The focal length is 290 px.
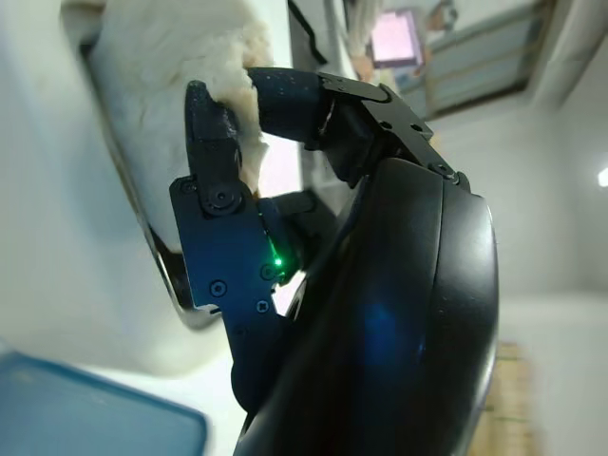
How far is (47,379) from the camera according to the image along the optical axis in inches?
8.50

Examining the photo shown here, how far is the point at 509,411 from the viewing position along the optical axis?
254.7 centimetres

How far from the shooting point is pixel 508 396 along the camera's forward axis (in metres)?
2.58

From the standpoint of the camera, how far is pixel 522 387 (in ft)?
8.33

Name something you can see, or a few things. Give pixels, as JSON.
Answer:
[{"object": "bread", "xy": [162, 57]}]

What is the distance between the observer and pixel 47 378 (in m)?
0.22
